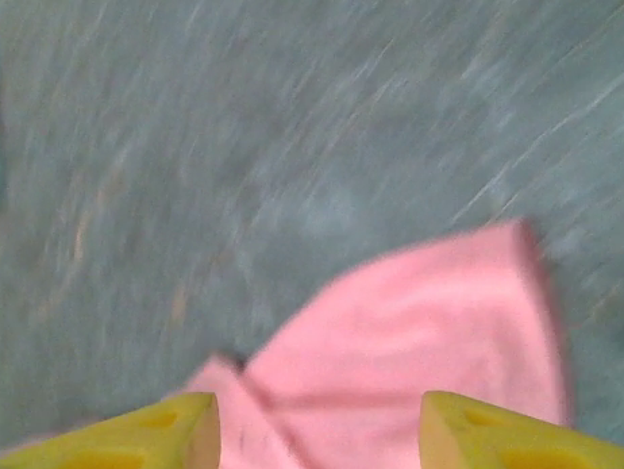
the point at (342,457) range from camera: 237 mm
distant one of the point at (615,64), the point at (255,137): the point at (255,137)
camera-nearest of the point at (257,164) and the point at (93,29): the point at (257,164)
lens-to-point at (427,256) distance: 209 mm
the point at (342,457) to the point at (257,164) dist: 144 mm
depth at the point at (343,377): 235 mm
